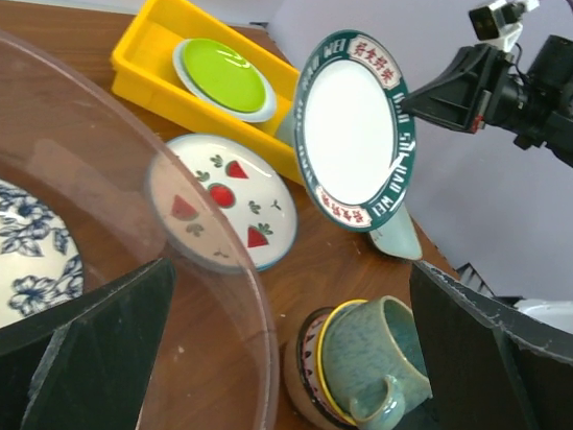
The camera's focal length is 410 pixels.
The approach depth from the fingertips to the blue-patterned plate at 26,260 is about 11.7 cm.
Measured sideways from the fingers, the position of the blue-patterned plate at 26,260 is 24.1 cm left.
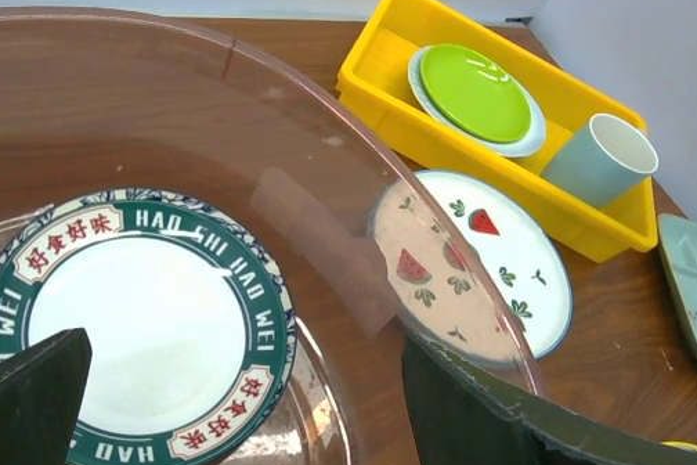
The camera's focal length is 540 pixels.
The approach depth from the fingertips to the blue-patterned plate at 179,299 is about 16.4 cm.
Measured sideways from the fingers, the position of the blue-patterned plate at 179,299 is 6.1 cm left.
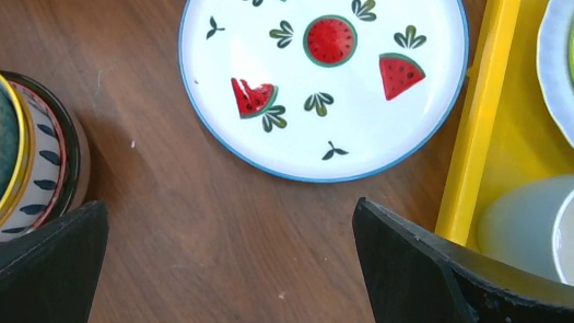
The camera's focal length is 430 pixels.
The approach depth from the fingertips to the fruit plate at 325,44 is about 18.9 cm.
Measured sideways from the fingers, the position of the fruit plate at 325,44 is 7.0 cm right.
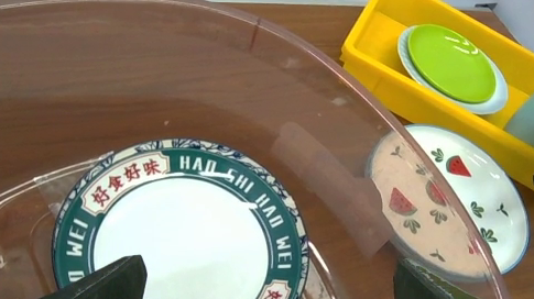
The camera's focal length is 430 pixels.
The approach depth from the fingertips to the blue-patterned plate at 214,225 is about 15.8 cm.
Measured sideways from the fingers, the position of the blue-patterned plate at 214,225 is 6.0 cm left.
